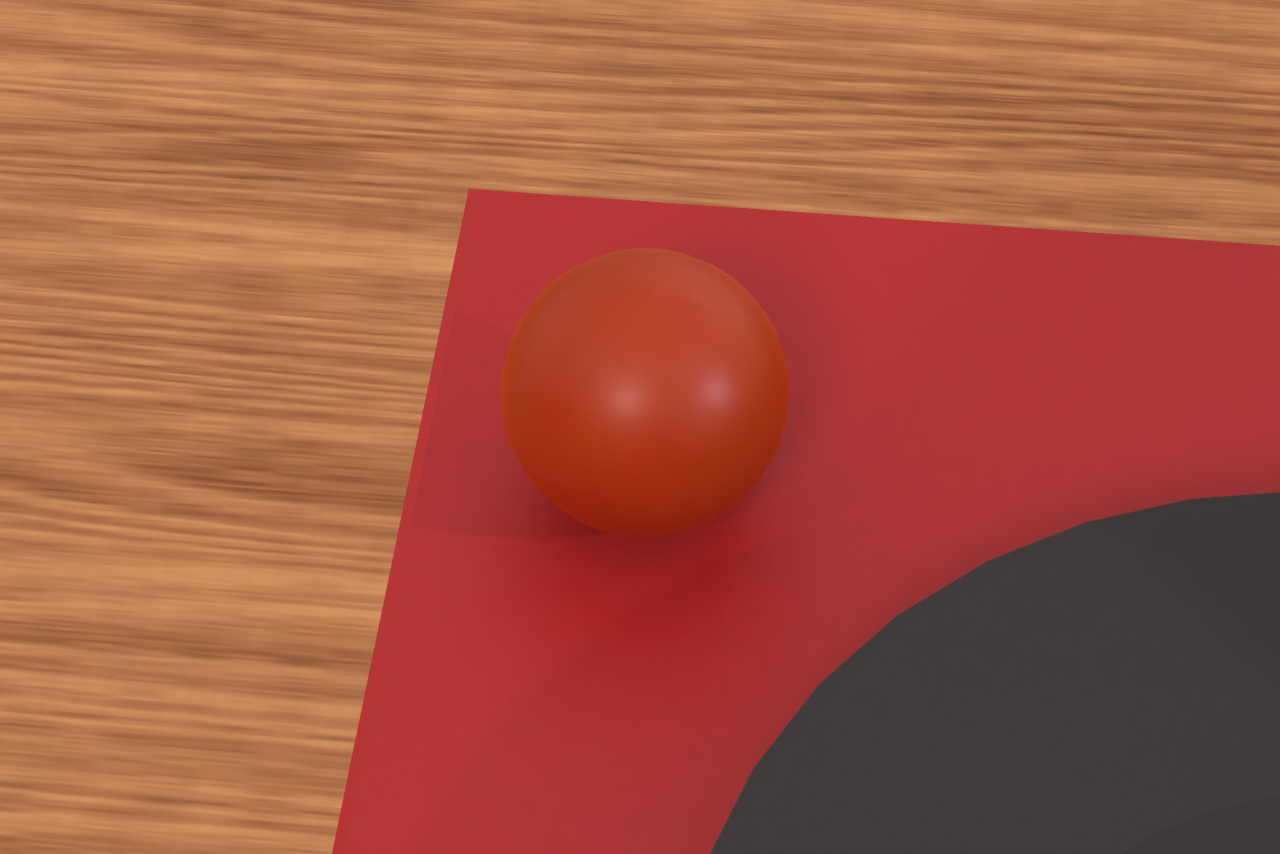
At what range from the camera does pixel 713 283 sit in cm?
33.4

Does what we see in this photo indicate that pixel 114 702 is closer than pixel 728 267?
No

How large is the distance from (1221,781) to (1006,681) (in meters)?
0.03

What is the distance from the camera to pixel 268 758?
3.940ft

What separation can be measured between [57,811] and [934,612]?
3.052ft

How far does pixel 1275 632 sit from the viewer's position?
327 millimetres

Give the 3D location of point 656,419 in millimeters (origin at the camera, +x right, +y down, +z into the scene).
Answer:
(2, -1, 325)

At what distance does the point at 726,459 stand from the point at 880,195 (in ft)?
3.71

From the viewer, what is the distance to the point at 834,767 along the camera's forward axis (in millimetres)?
308

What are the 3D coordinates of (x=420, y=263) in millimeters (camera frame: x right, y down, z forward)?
(-124, -93, 1412)

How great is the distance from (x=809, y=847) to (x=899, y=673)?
0.089 feet

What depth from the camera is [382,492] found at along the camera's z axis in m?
1.31

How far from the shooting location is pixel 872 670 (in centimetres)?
31.6

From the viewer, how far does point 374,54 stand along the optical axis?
1526 mm

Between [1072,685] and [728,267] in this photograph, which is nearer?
[1072,685]

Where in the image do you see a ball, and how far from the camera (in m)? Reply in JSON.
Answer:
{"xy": [645, 392], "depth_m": 0.325}

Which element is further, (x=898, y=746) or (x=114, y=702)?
(x=114, y=702)

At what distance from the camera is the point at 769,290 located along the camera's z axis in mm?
384
